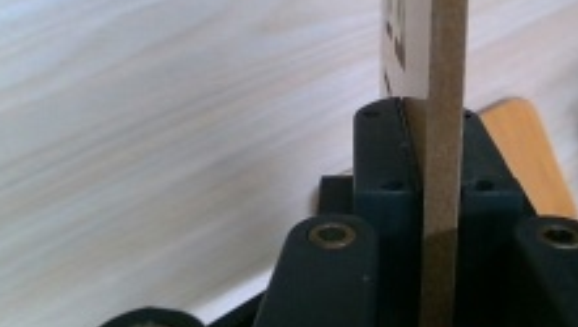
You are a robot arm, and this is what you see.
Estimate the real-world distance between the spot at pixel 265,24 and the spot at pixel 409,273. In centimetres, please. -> Around 20.4 centimetres
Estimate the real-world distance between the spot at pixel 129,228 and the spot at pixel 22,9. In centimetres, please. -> Around 9.8 centimetres
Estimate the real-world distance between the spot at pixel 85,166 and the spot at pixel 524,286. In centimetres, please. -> Around 20.2 centimetres
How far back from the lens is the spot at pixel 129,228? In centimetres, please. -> Around 24.2 centimetres
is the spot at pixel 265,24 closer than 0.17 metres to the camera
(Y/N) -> N
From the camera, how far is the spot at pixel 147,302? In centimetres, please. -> Around 24.2 centimetres
